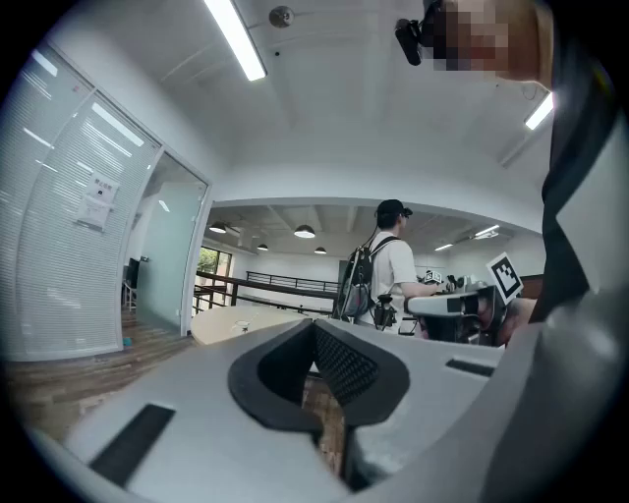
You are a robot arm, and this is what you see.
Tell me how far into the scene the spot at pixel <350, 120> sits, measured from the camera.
It's 2.06 meters away.
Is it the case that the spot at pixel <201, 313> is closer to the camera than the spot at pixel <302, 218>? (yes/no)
Yes
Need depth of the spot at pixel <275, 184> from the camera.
2.02 meters, roughly.
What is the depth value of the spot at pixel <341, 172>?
Its depth is about 1.90 meters.
